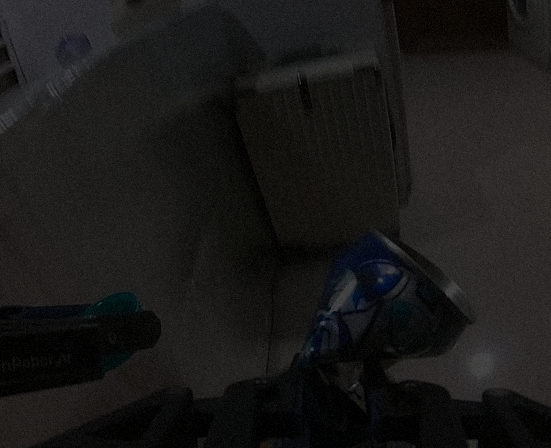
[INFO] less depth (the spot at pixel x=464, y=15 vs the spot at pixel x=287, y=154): the spot at pixel x=287, y=154
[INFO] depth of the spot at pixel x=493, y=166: 1288 millimetres
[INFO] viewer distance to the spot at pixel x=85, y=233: 416 millimetres
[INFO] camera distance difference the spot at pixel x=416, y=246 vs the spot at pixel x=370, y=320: 973 millimetres
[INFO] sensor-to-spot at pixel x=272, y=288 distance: 1073 millimetres
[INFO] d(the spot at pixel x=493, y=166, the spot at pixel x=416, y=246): 514 millimetres
